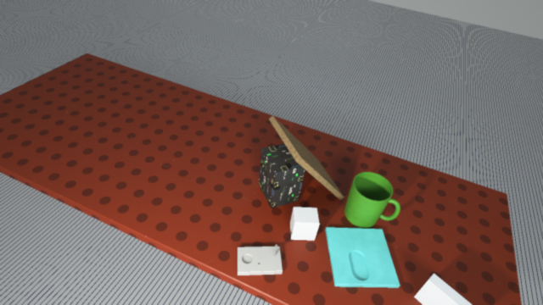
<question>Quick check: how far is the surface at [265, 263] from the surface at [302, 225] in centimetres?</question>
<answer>10.9 cm.</answer>
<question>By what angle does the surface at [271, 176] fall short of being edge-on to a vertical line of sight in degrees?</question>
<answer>0°.</answer>
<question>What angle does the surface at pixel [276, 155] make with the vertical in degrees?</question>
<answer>90°.</answer>
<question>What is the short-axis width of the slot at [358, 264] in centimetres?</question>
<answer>3.6 cm.</answer>
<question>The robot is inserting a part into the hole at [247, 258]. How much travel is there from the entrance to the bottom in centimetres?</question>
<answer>0.5 cm.</answer>
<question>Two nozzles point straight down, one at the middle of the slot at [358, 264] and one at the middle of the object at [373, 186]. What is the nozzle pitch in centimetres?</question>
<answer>14.6 cm.</answer>
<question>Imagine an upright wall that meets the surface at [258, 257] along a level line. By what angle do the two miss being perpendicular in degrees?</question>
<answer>0°.</answer>
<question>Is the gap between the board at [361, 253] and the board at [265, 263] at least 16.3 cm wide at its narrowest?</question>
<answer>No.</answer>
